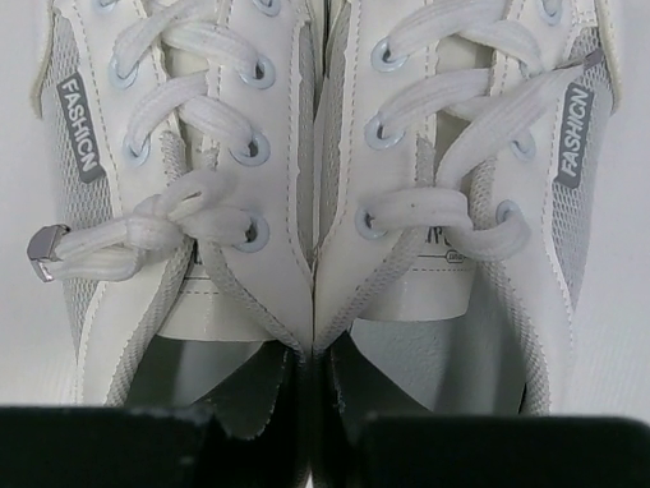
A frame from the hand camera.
which farther the spot at (362,446) or the spot at (285,367)	spot at (285,367)
camera range to the spot at (538,219) (inches)	4.8
range the spot at (51,56) to the spot at (213,284) (inches)	2.9
distance from camera to the spot at (51,56) (inches)	5.0
the spot at (553,314) z-depth (inches)	4.9
camera range to the spot at (261,129) (inches)	4.5
the spot at (213,284) distance to camera (inches)	4.3
